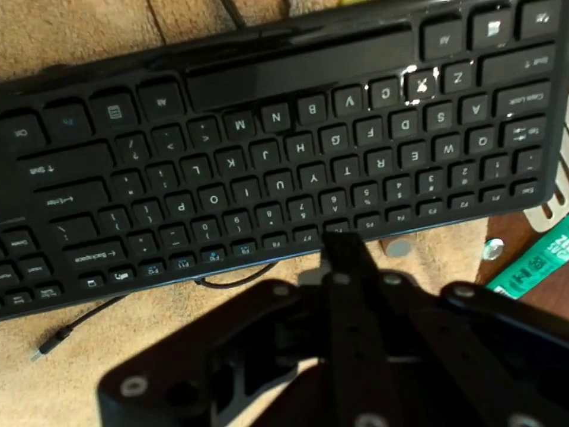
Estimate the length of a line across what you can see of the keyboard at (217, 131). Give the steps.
True span ≈ 13.2 cm
Edges: (198, 40), (247, 265)
Apparent span = √((247 − 198)² + (265 − 40)²) = 230 px
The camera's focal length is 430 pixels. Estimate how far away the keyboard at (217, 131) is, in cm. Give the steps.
Depth = focal length × true span / apparent span = 430 × 13.2 / 230 = 24.7 cm
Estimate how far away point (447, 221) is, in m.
0.269
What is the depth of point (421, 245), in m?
0.317
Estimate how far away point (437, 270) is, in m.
0.333
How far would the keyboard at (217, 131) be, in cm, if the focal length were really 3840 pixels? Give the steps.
Depth = focal length × true span / apparent span = 3840 × 13.2 / 230 = 220.4 cm
